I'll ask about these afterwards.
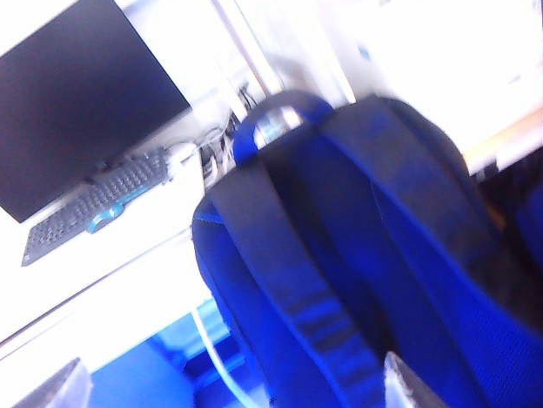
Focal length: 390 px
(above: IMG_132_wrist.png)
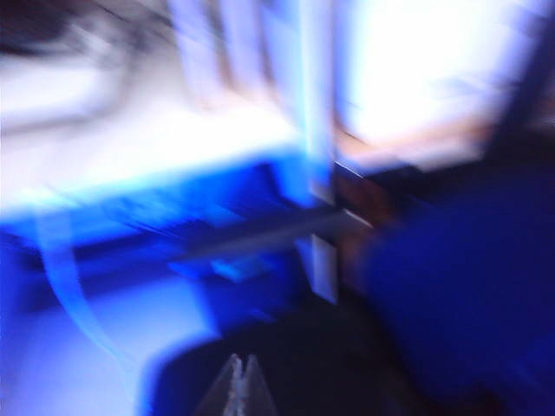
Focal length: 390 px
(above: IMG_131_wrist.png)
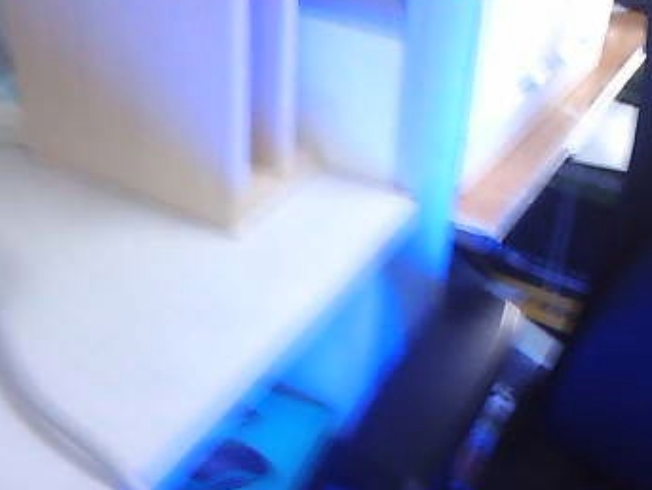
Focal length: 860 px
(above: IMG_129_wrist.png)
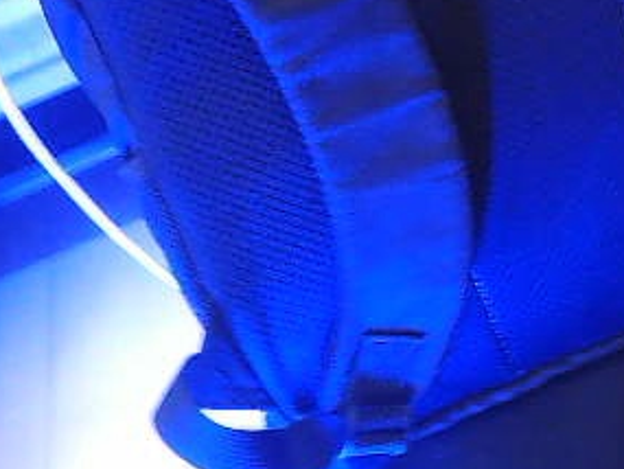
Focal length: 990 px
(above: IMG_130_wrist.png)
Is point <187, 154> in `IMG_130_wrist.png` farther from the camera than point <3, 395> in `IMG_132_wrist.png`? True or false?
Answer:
False
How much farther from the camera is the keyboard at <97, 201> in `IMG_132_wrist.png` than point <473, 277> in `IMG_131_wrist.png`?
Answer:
526 millimetres
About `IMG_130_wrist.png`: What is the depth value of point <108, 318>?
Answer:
1198 millimetres
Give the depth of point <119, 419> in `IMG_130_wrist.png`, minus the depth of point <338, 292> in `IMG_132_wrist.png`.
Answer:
699 millimetres
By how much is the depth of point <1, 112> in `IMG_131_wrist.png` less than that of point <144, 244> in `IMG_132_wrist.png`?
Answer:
155 millimetres
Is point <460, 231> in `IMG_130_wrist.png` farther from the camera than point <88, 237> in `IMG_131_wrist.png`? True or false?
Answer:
False
